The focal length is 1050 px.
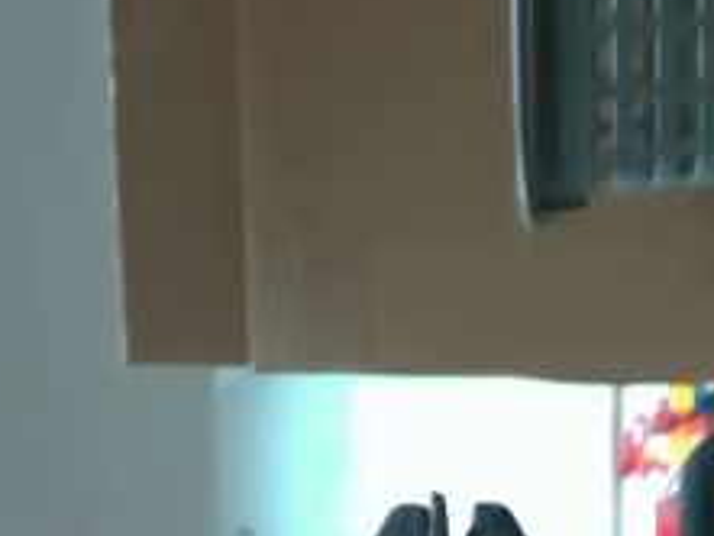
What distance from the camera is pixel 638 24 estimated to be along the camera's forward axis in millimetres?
530

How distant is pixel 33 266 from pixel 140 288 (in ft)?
6.027

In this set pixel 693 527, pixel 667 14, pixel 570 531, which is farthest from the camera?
pixel 570 531

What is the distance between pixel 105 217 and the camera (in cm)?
281.0

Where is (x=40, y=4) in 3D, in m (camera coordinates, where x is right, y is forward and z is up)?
(-0.818, 2.753, 0.689)

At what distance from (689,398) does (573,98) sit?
7.096 ft

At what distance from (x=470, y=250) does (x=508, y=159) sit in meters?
0.095

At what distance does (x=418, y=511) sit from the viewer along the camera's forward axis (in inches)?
3.48

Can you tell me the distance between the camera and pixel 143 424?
9.372ft

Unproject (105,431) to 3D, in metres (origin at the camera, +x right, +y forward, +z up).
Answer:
(-0.652, 2.878, -0.420)

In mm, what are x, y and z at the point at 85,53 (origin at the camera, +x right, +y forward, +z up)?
(-699, 2755, 563)

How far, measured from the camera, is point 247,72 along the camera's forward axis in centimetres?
108.1

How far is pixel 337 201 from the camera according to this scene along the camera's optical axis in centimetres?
105.5

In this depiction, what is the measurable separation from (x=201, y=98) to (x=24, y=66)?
1.859m

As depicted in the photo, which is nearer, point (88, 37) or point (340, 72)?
point (340, 72)

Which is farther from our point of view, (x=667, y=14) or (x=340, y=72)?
(x=340, y=72)

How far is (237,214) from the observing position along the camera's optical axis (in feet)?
3.607

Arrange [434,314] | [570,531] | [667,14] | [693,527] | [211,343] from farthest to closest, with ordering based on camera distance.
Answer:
[570,531]
[693,527]
[211,343]
[434,314]
[667,14]

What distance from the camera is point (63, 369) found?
9.443 ft

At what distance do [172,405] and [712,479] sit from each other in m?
1.518

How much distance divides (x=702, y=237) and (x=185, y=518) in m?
2.175

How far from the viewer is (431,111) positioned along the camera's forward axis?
1021mm

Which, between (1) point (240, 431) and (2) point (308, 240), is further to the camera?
(1) point (240, 431)
